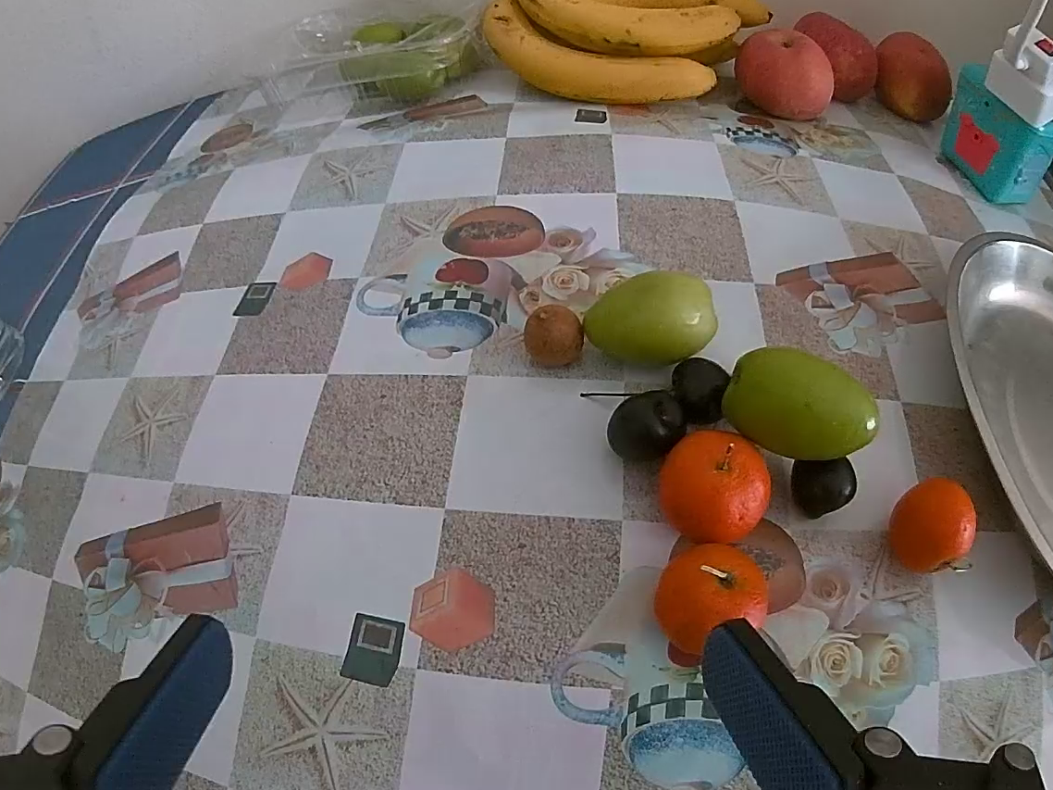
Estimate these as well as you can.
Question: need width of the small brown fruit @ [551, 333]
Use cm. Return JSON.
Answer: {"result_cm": 2.5}

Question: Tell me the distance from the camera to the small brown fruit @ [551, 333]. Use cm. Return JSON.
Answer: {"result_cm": 22.2}

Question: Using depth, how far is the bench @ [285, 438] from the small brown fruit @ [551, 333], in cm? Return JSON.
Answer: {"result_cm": 12.3}

